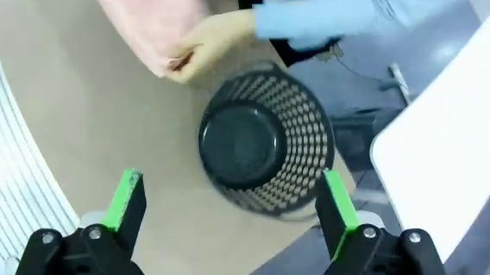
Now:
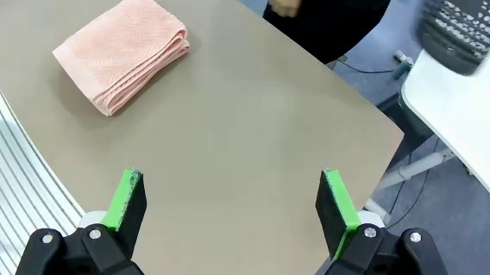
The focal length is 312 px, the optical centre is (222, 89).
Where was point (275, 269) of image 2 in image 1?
[207, 270]
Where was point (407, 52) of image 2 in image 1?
[402, 68]
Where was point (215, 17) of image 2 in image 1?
hidden
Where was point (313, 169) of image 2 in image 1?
hidden
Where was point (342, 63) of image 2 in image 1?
[337, 58]
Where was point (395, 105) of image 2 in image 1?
[370, 122]
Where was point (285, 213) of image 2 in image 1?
[228, 229]
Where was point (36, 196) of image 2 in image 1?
[17, 148]
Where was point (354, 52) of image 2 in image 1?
[353, 50]
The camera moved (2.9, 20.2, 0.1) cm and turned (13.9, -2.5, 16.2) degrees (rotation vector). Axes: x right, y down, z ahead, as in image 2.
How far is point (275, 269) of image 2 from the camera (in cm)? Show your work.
Match in image 1: (207, 270)
Lens distortion: too large to triangulate
Depth ≈ 50.1 cm
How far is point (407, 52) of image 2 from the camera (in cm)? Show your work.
Match in image 1: (402, 68)
Lens distortion: too large to triangulate
Depth ≈ 187.6 cm
